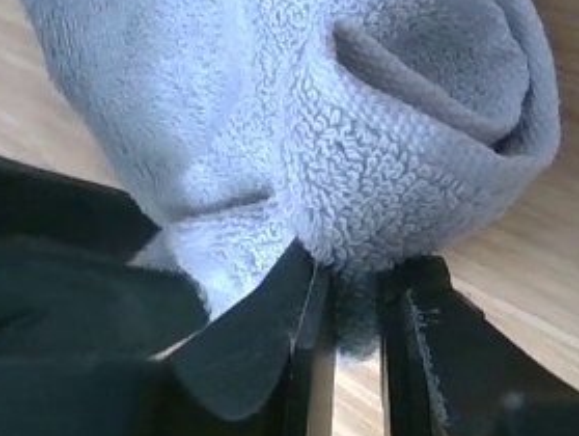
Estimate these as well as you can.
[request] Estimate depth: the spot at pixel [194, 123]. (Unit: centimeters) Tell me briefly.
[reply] The spot at pixel [194, 123] appears at a camera distance of 18.8 centimeters.
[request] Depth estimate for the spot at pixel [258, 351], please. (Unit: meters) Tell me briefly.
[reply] The spot at pixel [258, 351] is at a depth of 0.090 meters.
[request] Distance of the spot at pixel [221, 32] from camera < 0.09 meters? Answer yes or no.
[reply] no
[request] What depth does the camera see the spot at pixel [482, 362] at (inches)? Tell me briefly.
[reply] Seen from the camera, the spot at pixel [482, 362] lies at a depth of 3.4 inches.
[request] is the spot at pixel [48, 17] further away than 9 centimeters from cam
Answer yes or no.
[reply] yes
